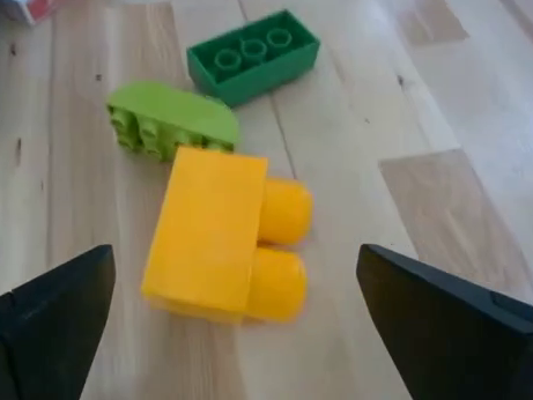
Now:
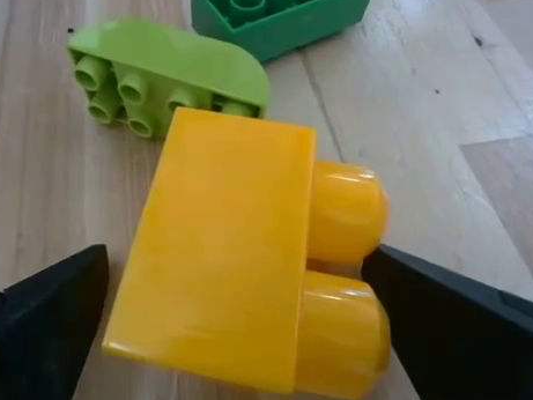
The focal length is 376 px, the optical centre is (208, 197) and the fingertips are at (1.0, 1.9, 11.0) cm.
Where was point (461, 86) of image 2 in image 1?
[384, 116]
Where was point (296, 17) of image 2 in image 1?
[262, 73]
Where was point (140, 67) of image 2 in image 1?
[154, 118]
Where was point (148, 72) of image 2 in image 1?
[159, 121]
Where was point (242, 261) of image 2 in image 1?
[218, 243]
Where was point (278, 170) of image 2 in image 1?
[243, 187]
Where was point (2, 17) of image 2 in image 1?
[46, 68]
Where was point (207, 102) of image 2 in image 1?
[198, 141]
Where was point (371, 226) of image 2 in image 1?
[303, 220]
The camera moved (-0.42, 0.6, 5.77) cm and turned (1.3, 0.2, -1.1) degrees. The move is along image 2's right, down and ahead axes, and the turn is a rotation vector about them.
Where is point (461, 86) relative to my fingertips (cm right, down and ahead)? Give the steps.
Same point in image 1: (384, 116)
Lens distortion: small
Without the rotation = (384, 116) rotated by (-1.3, -0.2, 1.1) degrees = (383, 128)
Disparity in x = 383 - 461 = -78 px
Pixels from centre = 383 - 208 = 175 px
Depth = (focal length * move right - pixels from centre * move ahead) / disparity = (376 * (-0.42) - 175 * 5.77) / (-78) = (-157.92 - 1009.75) / (-78) = -1167.67 / (-78) = 15.0 cm
Right of the camera: about 10.3 cm
Down from the camera: about -4.5 cm
Offset = (right, down, depth) - fingertips = (10.3, -4.5, 15.0) - (1.0, 1.9, 11.0) = (9.3, -6.4, 4.0) cm
Between the fingers? no
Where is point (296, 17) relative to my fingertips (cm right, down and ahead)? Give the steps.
Same point in image 1: (262, 73)
Lens distortion: small
Without the rotation = (262, 73) rotated by (-1.3, -0.2, 1.1) degrees = (263, 83)
Disparity in y = 83 - 17 = 66 px
Pixels from centre = 83 - 197 = -114 px
Depth = (focal length * move down - pixels from centre * move ahead) / disparity = (376 * 0.6 - (-114) * 5.77) / 66 = (225.6 - (-657.78)) / 66 = 883.38 / 66 = 13.4 cm
Right of the camera = (x - centre x) * depth / focal length = (296 - 208) * 13.4 / 376 = 3.1 cm
Down from the camera = (y - centre y) * depth / focal length = (17 - 197) * 13.4 / 376 = -6.4 cm
Offset = (right, down, depth) - fingertips = (3.1, -6.4, 13.4) - (1.0, 1.9, 11.0) = (2.1, -8.3, 2.4) cm
Between the fingers? no
